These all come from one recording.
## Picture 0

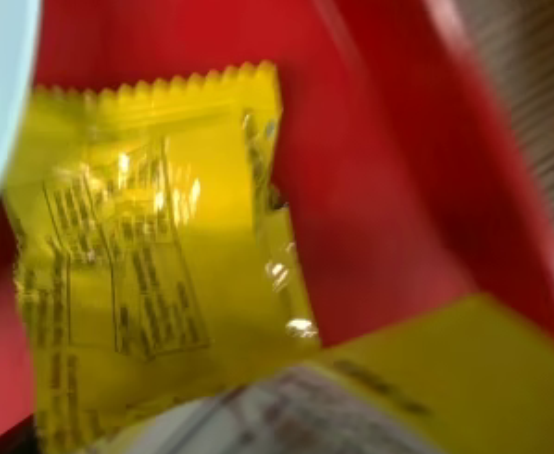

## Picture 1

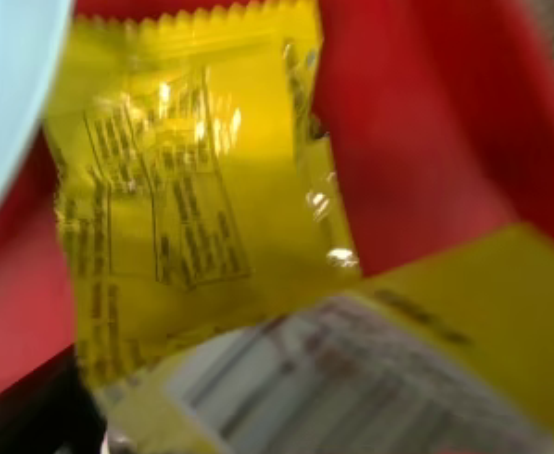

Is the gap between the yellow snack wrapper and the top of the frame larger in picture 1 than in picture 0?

no

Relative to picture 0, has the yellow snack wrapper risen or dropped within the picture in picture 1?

risen

